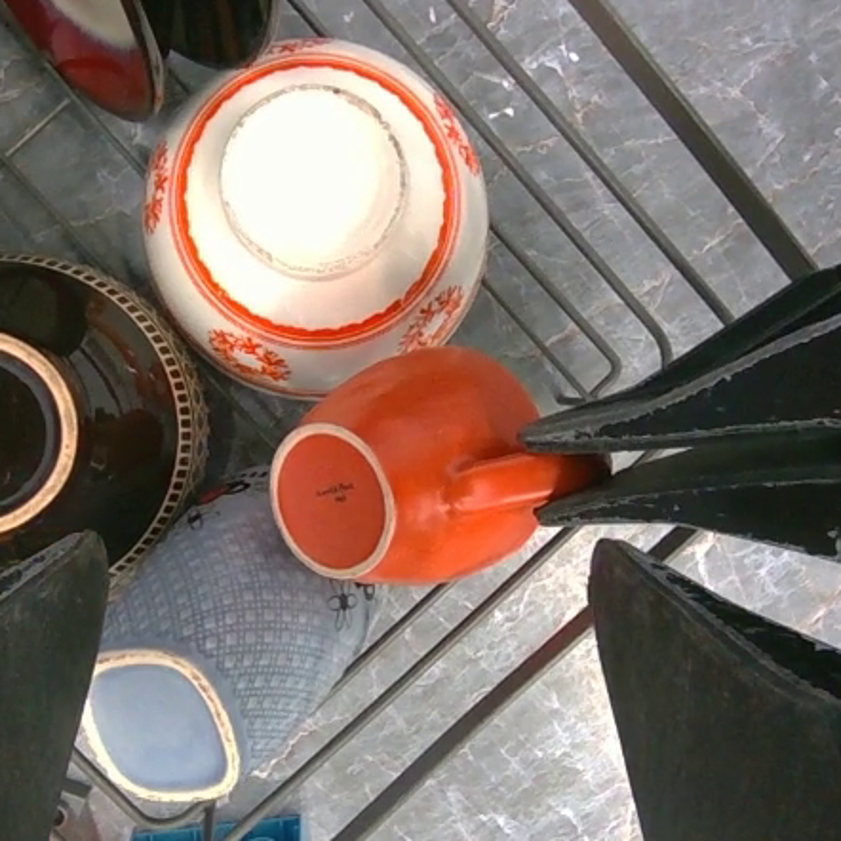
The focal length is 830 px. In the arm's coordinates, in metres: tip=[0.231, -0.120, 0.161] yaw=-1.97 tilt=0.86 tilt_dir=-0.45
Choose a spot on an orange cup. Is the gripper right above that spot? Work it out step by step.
Orange cup: pixel (411, 486)
Where the gripper would land: (340, 530)
Offset right in the picture ≈ 0.015 m
Offset up in the picture ≈ 0.011 m
Picture right, in the arm's axes = (cos(yaw), sin(yaw)) = (cos(-1.97), sin(-1.97)) = (-0.389, -0.921)
Picture up, in the arm's axes = (-sin(yaw), cos(yaw)) = (0.921, -0.389)
Move = offset right × picture right + offset up × picture up = 0.015 × (-0.389, -0.921) + 0.011 × (0.921, -0.389) = (0.004, -0.018) m
New position = tip + move = (0.231, -0.120) + (0.004, -0.018) = (0.235, -0.138) m
Length of the move = √(0.004² + (-0.018)²) = 0.018 m
Lined up (within 0.02 m)? 0.018 < 0.02, so yes
